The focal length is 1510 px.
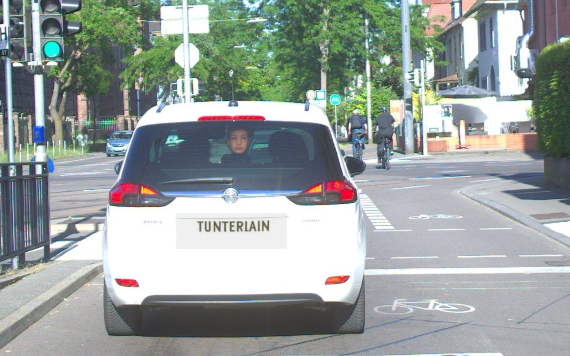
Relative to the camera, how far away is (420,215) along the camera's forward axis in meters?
23.1

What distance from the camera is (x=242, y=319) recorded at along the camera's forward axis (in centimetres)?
1137

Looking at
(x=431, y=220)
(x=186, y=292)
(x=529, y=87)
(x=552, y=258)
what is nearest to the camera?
(x=186, y=292)

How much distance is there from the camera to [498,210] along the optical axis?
23.9 m

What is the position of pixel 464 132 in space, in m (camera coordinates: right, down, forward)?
(6.87, -1.73, 57.86)

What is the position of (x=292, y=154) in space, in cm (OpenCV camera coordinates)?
(5, -15, 972)

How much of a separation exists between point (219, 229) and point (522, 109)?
183ft

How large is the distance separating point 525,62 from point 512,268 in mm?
64882

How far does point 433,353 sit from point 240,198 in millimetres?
1696

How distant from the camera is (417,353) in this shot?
9959mm

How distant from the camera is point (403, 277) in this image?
47.5 feet

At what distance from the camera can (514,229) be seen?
2012 centimetres

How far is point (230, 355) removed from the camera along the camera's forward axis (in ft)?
32.3

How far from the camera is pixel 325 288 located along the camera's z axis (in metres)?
9.60

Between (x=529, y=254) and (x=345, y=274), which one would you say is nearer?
(x=345, y=274)

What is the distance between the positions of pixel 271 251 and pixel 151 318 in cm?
118

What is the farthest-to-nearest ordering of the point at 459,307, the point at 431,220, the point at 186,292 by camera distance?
the point at 431,220, the point at 459,307, the point at 186,292

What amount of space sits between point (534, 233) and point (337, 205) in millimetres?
9982

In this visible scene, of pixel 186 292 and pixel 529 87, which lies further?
pixel 529 87

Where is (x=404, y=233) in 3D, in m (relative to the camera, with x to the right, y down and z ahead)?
(1.56, 0.71, 19.63)

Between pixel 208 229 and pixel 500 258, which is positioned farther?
pixel 500 258

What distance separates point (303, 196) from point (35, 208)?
5.39 m

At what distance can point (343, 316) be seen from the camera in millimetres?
10340
